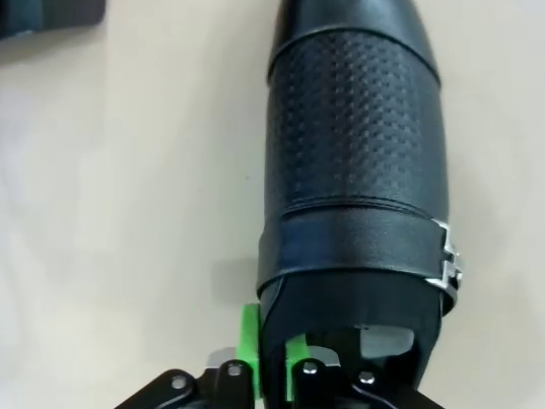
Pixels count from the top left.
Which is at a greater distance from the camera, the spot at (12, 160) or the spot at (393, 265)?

spot at (12, 160)

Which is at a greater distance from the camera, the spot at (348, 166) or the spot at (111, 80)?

spot at (111, 80)

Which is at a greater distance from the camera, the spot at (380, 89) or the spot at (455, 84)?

spot at (455, 84)

